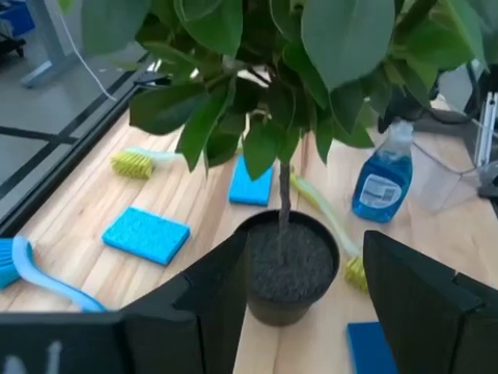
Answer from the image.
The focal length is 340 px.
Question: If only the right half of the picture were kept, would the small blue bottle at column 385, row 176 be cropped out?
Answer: no

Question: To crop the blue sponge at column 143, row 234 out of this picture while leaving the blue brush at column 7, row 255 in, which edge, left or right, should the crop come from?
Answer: right

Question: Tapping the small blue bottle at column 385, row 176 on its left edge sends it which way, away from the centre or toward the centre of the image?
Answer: away from the centre

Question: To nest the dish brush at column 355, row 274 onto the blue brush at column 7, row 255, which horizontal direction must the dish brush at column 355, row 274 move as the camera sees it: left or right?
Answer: left

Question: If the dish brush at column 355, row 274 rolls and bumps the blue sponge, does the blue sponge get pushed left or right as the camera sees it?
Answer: left

